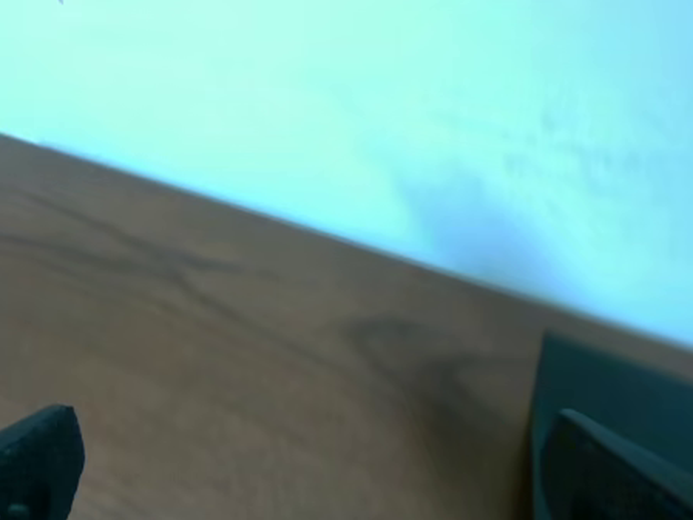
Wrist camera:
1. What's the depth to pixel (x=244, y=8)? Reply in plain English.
The distance from the camera to pixel (x=244, y=8) is 42.1 centimetres.
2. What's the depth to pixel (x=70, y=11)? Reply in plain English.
The distance from the camera to pixel (x=70, y=11) is 49.1 centimetres.
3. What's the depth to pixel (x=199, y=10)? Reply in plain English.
The distance from the camera to pixel (x=199, y=10) is 43.7 centimetres.
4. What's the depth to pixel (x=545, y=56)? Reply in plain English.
The distance from the camera to pixel (x=545, y=56) is 36.6 centimetres.
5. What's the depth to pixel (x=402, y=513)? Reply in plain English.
The distance from the camera to pixel (x=402, y=513) is 36.4 centimetres.
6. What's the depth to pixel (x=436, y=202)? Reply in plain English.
The distance from the camera to pixel (x=436, y=202) is 48.9 centimetres.
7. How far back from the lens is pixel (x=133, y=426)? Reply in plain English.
The image puts pixel (x=133, y=426) at a depth of 38.7 centimetres.
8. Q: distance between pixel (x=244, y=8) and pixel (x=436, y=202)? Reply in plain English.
The real-world distance between pixel (x=244, y=8) and pixel (x=436, y=202) is approximately 24.5 centimetres.
